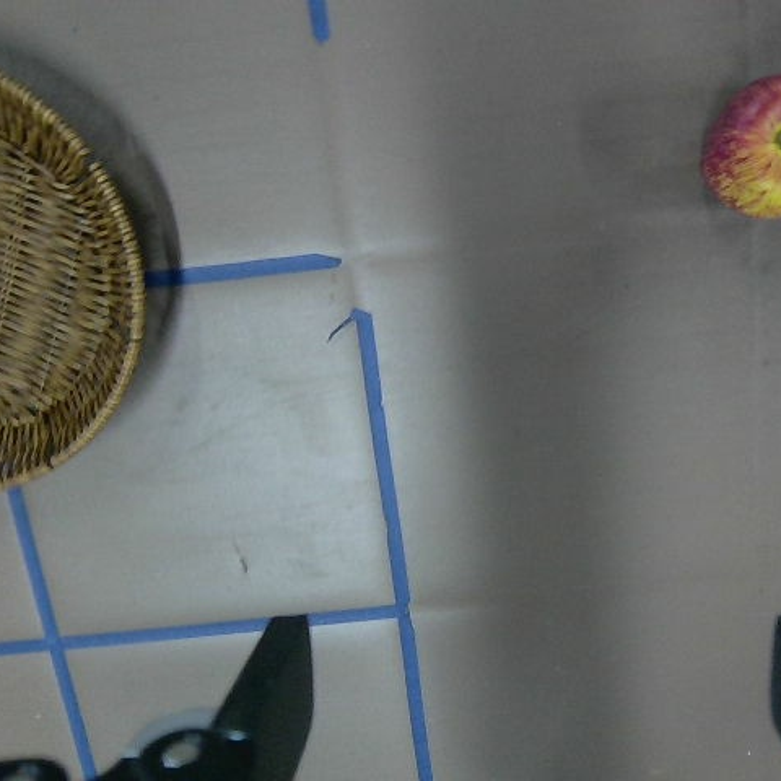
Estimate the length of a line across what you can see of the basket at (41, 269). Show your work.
Real span ≈ 20.8 cm
Edges: (41, 103), (41, 472)
Apparent span = 472 - 103 = 369 px
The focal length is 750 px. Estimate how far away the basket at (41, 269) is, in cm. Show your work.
Distance from the camera = focal length × real span / apparent span = 750 × 20.8 / 369 = 42.3 cm
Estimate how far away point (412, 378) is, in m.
0.473
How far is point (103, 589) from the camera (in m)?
0.499
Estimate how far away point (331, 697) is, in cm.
52.2
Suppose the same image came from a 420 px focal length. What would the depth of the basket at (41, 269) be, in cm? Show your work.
Distance from the camera = focal length × real span / apparent span = 420 × 20.8 / 369 = 23.7 cm
